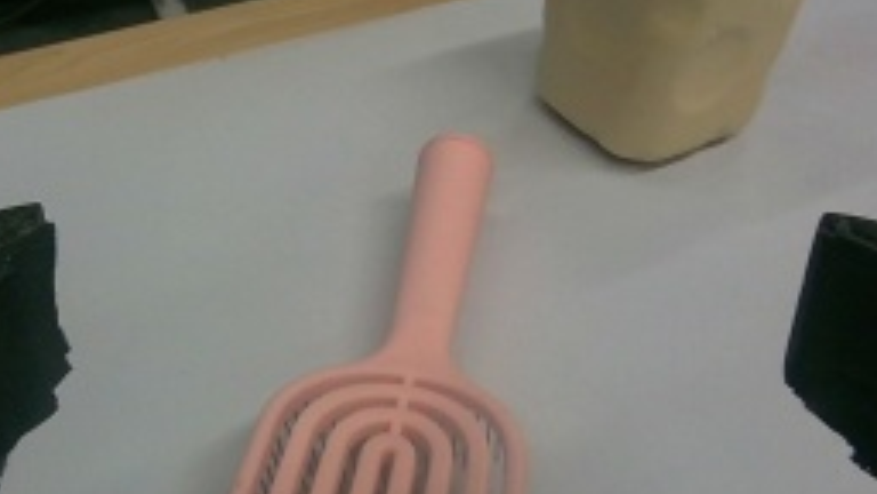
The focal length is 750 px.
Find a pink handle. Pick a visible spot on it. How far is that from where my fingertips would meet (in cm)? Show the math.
Where the fingertips would meet: pixel (416, 259), depth ≈ 11.4 cm
Pink handle: pixel (457, 166), depth ≈ 28.2 cm
Forward = object depth − fingertip depth = 28.2 − 11.4 = 16.8 cm
Right of the fingertips ≈ 3.0 cm
Down from the fingertips ≈ -2.4 cm
Total distance = √(forward² + right² + down²) = √(16.8² + 3.0² + (-2.4)²) = 17.2 cm
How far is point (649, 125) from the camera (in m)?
0.31
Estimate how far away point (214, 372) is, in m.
0.26
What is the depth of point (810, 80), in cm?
38.3
